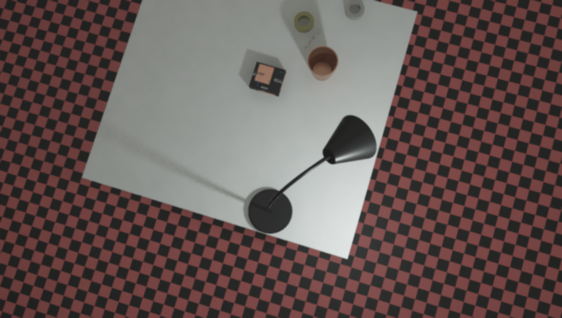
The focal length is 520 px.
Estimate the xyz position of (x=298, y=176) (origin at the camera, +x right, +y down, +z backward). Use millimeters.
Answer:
(36, 36, -1079)

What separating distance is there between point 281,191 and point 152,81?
0.611m

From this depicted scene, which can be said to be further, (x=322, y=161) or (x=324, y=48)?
(x=324, y=48)

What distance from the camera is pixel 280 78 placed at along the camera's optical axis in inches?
56.75

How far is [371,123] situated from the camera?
4.725ft

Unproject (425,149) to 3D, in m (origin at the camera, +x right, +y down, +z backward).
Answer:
(0.602, -0.040, -2.169)

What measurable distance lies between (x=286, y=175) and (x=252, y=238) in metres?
0.796

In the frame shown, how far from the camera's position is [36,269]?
7.240 ft

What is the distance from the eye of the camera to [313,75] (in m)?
1.428

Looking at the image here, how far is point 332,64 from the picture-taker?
4.716 feet

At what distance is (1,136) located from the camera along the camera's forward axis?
228.8cm

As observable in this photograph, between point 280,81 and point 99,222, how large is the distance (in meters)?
1.197

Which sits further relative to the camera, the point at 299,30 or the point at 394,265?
the point at 394,265

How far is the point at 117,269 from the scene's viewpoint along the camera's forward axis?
86.07 inches

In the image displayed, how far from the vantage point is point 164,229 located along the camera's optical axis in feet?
7.200

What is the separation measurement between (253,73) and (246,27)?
15.1 cm

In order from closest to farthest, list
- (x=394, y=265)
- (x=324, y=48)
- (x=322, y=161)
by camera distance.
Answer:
(x=322, y=161) < (x=324, y=48) < (x=394, y=265)
